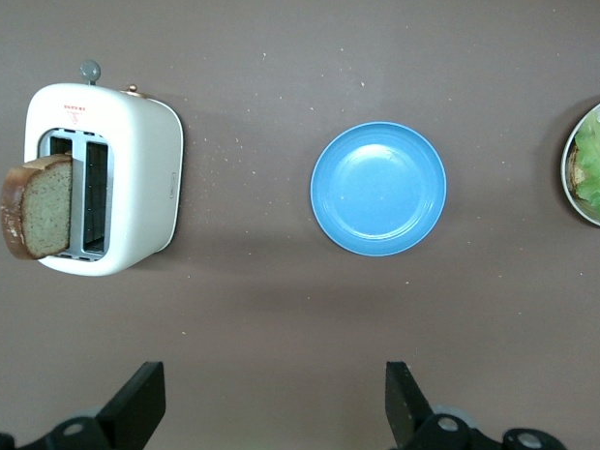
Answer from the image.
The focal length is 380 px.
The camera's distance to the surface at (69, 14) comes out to 55 centimeters.
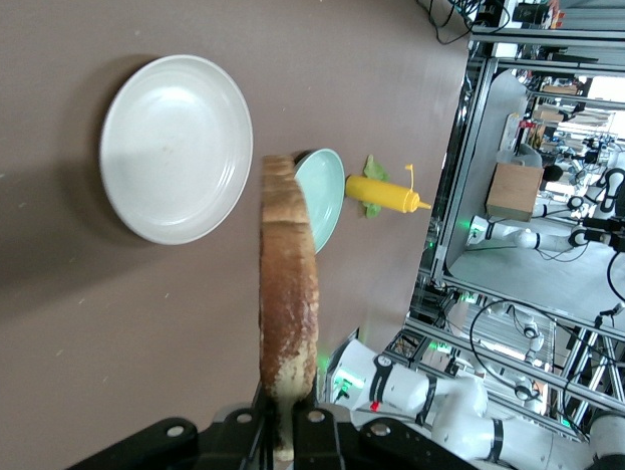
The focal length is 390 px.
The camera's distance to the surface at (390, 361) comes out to 110 centimeters.
